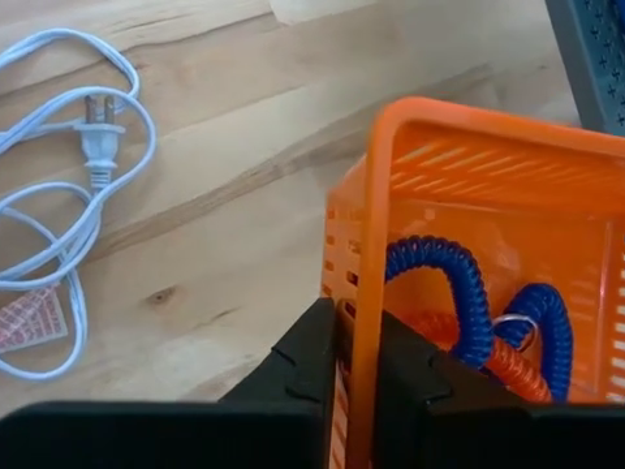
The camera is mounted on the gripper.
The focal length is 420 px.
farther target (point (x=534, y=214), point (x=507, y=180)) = point (x=534, y=214)
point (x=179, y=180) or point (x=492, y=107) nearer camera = point (x=179, y=180)
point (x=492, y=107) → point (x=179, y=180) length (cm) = 28.3
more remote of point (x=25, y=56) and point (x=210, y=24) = point (x=210, y=24)
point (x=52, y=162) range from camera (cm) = 23.8
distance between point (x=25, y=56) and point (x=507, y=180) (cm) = 26.3
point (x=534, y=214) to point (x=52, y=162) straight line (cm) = 24.8
